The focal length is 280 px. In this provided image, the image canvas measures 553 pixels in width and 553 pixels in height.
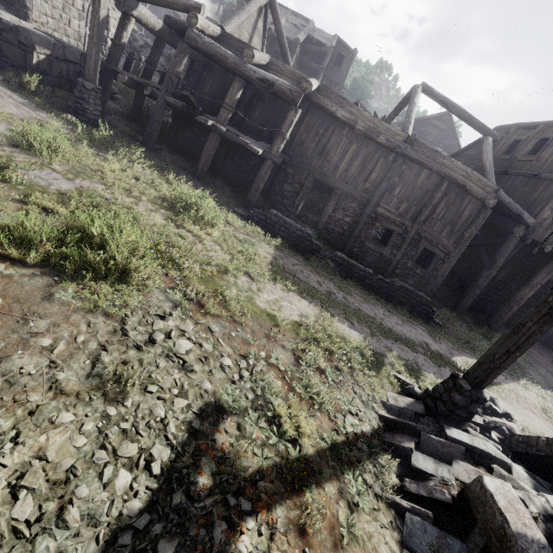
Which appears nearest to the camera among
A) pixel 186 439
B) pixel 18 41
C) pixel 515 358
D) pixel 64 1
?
pixel 186 439

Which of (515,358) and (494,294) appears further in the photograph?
(494,294)

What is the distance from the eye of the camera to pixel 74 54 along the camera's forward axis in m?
11.2

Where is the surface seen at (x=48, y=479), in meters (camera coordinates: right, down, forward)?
(-1.97, 1.76, 2.40)

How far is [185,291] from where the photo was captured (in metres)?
5.33

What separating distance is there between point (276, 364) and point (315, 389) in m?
0.79

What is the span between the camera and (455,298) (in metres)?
17.1

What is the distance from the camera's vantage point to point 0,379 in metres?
2.77

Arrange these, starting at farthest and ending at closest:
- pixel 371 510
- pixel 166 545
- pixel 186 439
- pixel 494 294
pixel 494 294
pixel 371 510
pixel 186 439
pixel 166 545

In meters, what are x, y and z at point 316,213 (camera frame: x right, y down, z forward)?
(2.51, -3.92, 17.35)

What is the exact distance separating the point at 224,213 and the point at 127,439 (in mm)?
7469

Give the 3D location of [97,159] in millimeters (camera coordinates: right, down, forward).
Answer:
(-4964, -3253, 7687)

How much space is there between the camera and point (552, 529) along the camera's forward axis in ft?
11.9

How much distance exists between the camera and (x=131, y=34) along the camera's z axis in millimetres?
23564

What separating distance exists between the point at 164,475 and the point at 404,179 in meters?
13.7

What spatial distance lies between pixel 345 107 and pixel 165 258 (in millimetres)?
10571

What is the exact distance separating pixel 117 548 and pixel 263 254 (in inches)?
269

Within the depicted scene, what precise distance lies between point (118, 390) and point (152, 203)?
18.1 feet

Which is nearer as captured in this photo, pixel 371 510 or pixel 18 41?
pixel 371 510

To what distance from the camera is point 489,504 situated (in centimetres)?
362

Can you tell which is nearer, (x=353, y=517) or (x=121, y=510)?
(x=121, y=510)

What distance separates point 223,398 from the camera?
3.81 m

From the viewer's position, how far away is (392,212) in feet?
43.3
